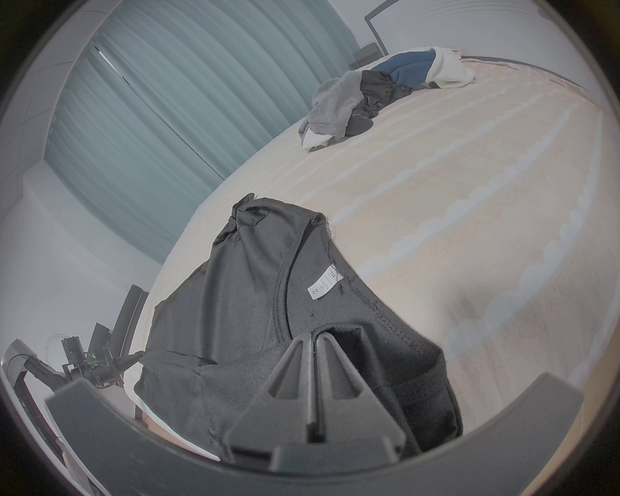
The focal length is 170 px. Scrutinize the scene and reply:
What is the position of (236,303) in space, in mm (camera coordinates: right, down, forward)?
(-91, 69, 194)

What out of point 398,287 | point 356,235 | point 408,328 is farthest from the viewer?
point 356,235

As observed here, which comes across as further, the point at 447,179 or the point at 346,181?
the point at 346,181

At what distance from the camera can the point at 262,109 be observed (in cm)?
111.2

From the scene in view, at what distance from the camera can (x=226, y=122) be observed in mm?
1113

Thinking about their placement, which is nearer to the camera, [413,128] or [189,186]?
[413,128]

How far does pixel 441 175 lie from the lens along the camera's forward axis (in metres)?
0.134

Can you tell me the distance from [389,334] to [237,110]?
1.662m

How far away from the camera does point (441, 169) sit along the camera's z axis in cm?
13.7

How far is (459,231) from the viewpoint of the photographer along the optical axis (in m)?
0.099

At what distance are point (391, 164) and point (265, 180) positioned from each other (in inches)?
13.80

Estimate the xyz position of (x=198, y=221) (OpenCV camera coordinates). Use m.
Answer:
(-0.606, -0.147, 0.802)

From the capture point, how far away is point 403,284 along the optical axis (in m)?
0.107

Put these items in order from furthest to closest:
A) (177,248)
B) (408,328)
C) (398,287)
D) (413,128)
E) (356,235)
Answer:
(177,248) → (413,128) → (356,235) → (398,287) → (408,328)

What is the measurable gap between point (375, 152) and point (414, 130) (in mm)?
77

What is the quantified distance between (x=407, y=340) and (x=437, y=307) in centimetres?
2.9

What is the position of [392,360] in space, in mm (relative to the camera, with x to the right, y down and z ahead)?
(46, 63, 77)

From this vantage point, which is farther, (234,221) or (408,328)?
(234,221)

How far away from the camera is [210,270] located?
0.864 feet

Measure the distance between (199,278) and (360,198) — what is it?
1.097 ft

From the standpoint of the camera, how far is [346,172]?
0.755 ft

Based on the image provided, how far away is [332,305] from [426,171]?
167mm

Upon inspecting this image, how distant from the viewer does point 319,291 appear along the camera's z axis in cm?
14.0
